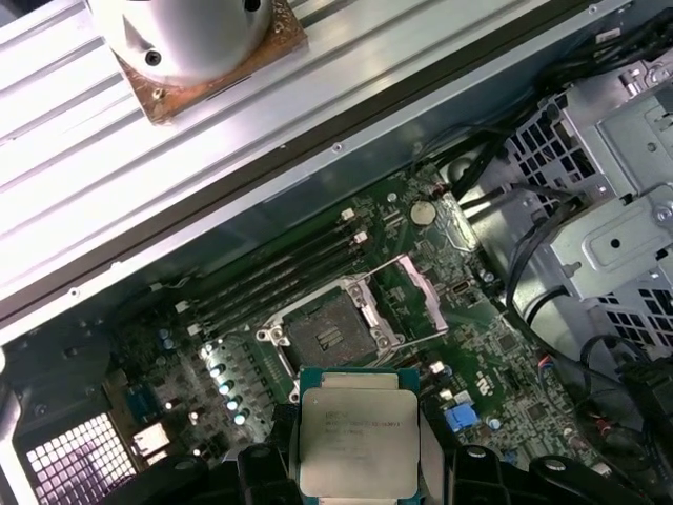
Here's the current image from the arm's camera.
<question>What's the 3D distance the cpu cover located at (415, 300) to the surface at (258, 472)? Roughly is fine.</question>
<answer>In the real scene, the cpu cover located at (415, 300) and the surface at (258, 472) are separated by 25 centimeters, point to point.</answer>
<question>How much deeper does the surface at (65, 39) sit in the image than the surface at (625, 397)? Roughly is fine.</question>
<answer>Subtracting the depth of the surface at (625, 397) from that of the surface at (65, 39) gives 5 centimeters.</answer>
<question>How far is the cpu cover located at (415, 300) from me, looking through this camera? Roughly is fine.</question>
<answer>The distance between the lens and the cpu cover located at (415, 300) is 33 centimeters.</answer>
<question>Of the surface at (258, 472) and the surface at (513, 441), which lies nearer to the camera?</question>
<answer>From the camera's viewpoint, the closer of the surface at (258, 472) and the surface at (513, 441) is the surface at (258, 472).</answer>
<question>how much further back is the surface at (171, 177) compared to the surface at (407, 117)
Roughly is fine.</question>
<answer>From the viewpoint, the surface at (171, 177) is farther than the surface at (407, 117) by approximately 17 centimeters.</answer>
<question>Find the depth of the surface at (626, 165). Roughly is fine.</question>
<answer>Measured from the camera, the surface at (626, 165) is 26 centimeters away.</answer>
